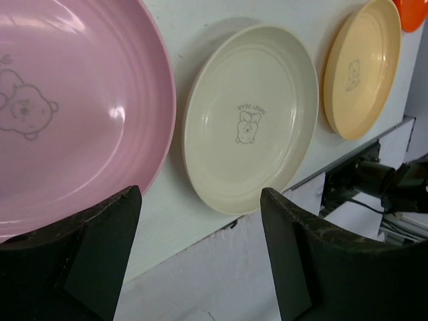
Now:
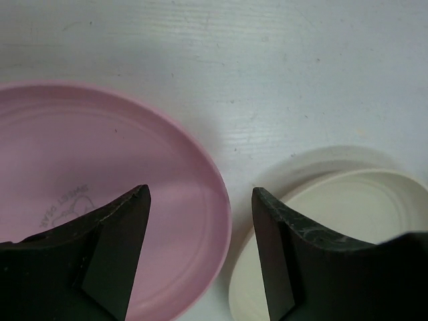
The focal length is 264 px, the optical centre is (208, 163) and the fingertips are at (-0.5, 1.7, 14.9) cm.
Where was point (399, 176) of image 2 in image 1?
[275, 29]
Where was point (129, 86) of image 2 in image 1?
out of view
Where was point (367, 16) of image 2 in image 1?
out of view
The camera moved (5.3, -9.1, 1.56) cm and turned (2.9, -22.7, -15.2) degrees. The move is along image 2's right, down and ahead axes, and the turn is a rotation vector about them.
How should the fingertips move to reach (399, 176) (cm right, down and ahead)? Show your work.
Match in image 1: (275, 29)
Lens distortion: small
Without the rotation = (275, 29) rotated by (-2.9, 22.7, 15.2) degrees = (444, 58)
Disparity in y = 58 - 176 = -118 px
Pixels from centre = 58 - 163 = -105 px
Depth = (focal length * move down - pixels from centre * move ahead) / disparity = (264 * (-9.1) - (-105) * 1.56) / (-118) = (-2402.4 - (-163.8)) / (-118) = -2238.6 / (-118) = 19.0 cm
Right of the camera: about 14.0 cm
Down from the camera: about 1.0 cm
Offset = (right, down, depth) - fingertips = (14.0, 1.0, 19.0) - (-0.5, 1.7, 14.9) = (14.5, -0.7, 4.1) cm
Would closing now pinch that exact spot? no
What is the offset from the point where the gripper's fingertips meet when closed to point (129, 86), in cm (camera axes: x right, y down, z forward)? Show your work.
Match in image 1: out of view, so can't triangulate
Depth: about 16.1 cm
Right of the camera = (x - centre x) * depth / focal length = (129 - 208) * 16.1 / 264 = -4.8 cm
Down from the camera = (y - centre y) * depth / focal length = (86 - 163) * 16.1 / 264 = -4.7 cm
Offset = (right, down, depth) - fingertips = (-4.8, -4.7, 16.1) - (-0.5, 1.7, 14.9) = (-4.3, -6.4, 1.2) cm
Would closing now pinch that exact spot? no
